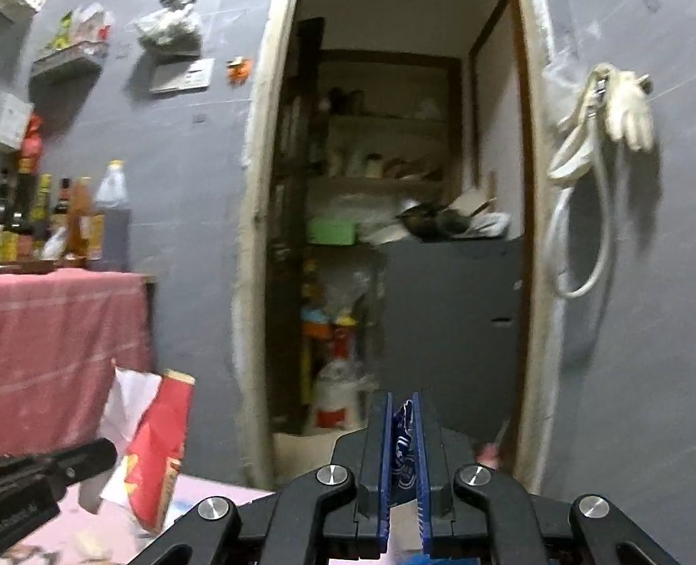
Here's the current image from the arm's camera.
Q1. Which of the spot at [381, 447] and the spot at [351, 258] is the camera farther from?
A1. That would be the spot at [351, 258].

Q2. Please report the distance between the lens and the spot at [692, 238].
A2. Maybe 0.47m.

Q3. Say the depth of the spot at [116, 547].
A3. The spot at [116, 547] sits about 0.26m away.

Q4. closer to camera: the spot at [410, 314] or the spot at [448, 97]?
A4. The spot at [410, 314] is closer.

Q5. How far from the spot at [448, 97] is the spot at [351, 258]?
A5. I get 1.13m.

Q6. What's the spatial distance between the spot at [304, 444] and the spot at [692, 238]?
A6. Best guess: 1.58m.

Q7. The spot at [304, 444]: less than 3m from camera?
A7. yes

